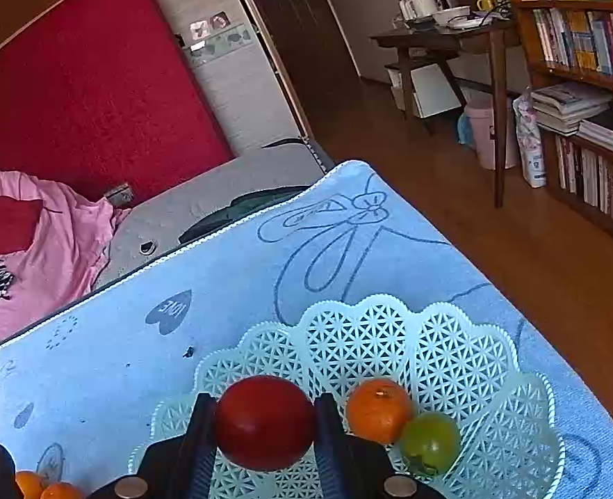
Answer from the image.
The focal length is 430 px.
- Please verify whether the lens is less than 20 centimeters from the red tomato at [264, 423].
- yes
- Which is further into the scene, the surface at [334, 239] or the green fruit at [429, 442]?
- the surface at [334, 239]
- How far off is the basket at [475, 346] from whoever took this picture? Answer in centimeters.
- about 22.4 centimeters
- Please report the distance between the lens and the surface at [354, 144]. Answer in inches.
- about 121.6 inches
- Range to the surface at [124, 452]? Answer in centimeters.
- about 29.9 centimeters
